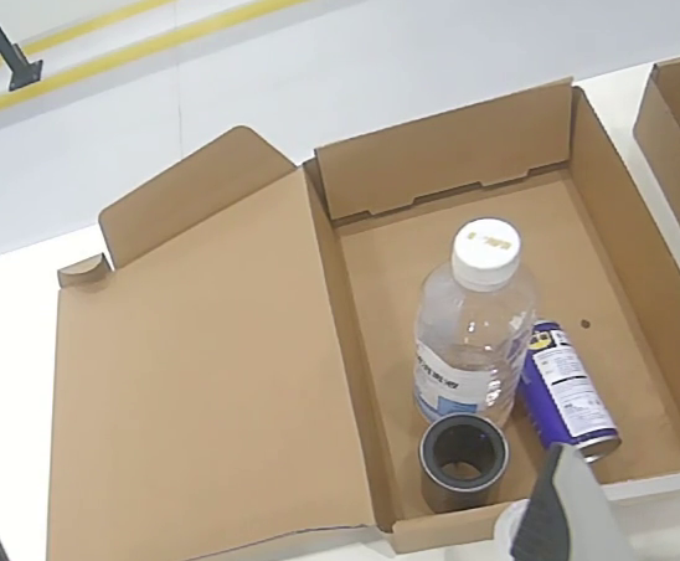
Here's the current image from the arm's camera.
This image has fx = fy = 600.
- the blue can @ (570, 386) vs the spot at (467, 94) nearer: the blue can @ (570, 386)
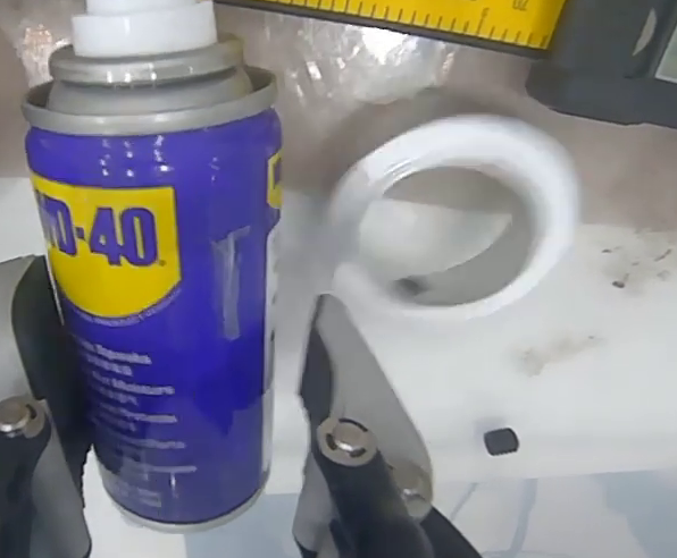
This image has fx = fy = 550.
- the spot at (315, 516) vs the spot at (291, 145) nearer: the spot at (315, 516)
